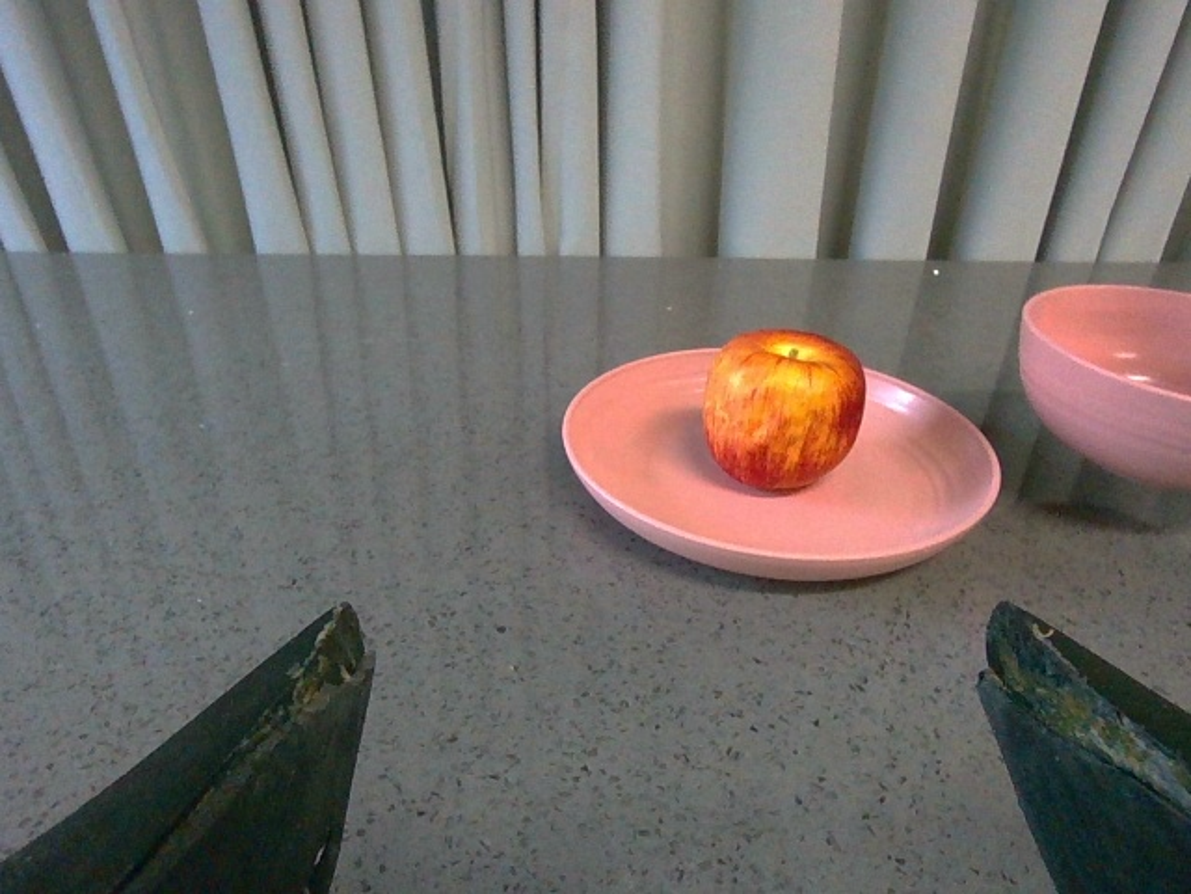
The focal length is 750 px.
Operator: How wide is the apple from the gripper's point of view?
Robot: 6.6 cm
Operator: The plate is how far from the camera?
Robot: 33.8 cm
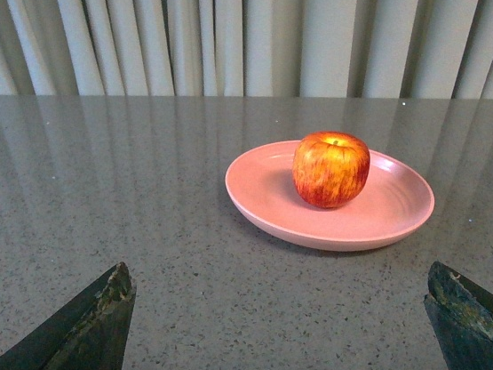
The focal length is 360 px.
Operator: The plate is how far from the camera?
Robot: 34.2 cm
